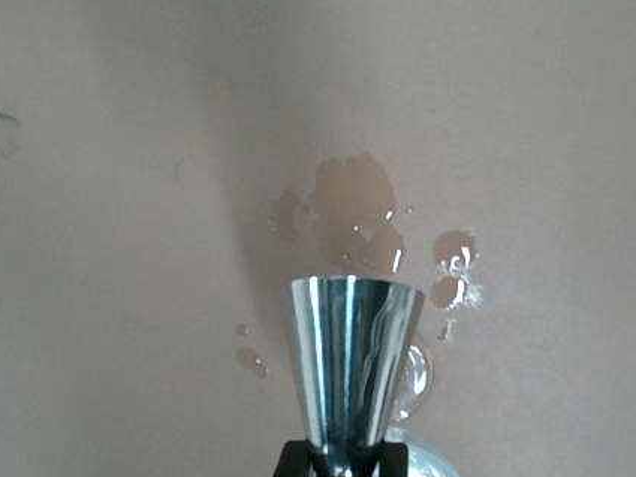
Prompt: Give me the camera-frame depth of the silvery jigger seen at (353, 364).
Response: 5.5 inches.

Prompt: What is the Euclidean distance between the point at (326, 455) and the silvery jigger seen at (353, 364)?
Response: 0.9 inches.

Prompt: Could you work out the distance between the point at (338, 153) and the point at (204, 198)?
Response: 3.2 inches.

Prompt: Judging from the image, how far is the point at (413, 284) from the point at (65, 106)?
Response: 8.5 inches.

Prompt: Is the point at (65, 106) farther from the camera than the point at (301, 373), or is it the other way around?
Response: The point at (65, 106).

